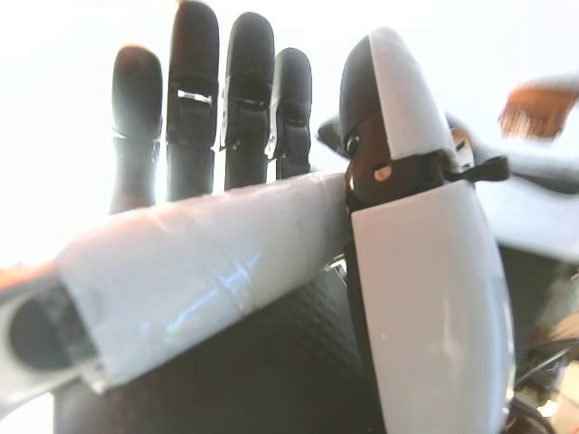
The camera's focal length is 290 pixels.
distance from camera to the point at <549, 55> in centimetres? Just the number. 15.9
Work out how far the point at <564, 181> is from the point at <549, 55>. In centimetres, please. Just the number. 15.3
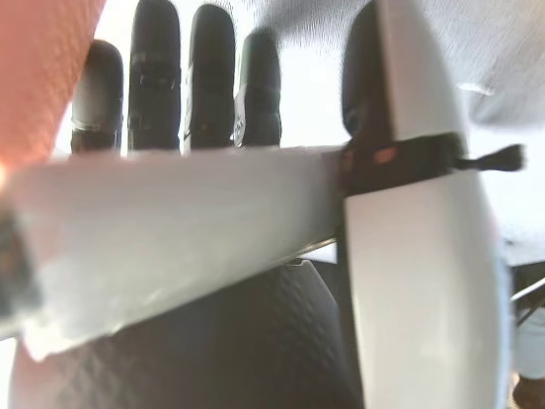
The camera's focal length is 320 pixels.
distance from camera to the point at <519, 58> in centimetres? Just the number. 12.6
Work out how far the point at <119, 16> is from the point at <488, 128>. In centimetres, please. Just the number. 19.5
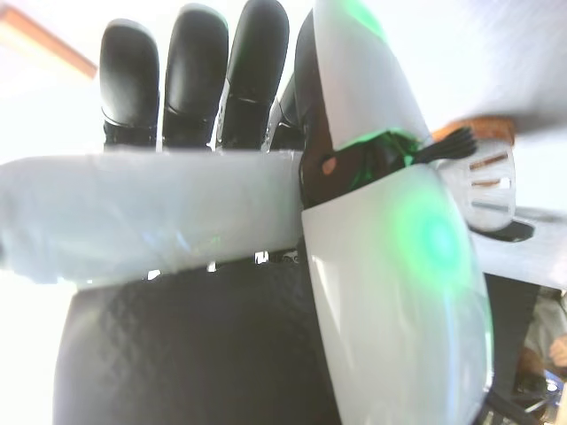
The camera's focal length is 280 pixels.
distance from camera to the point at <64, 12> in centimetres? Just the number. 16.2
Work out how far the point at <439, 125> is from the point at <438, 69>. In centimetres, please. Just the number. 4.6
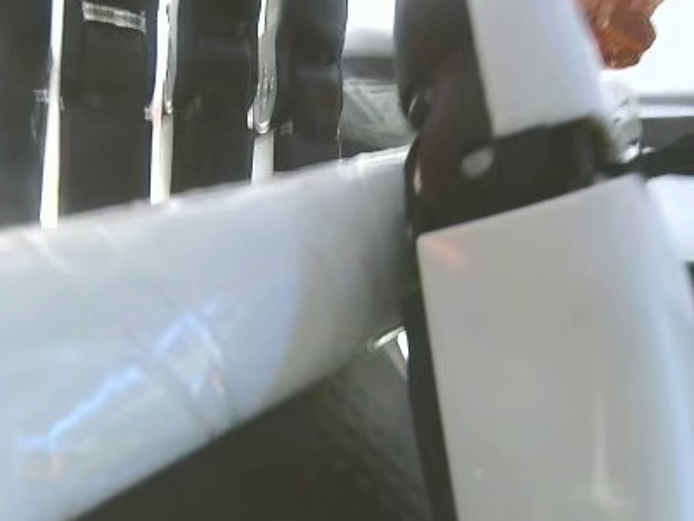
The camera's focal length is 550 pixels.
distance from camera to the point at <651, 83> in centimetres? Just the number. 26.6
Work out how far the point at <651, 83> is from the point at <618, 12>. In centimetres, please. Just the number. 9.9
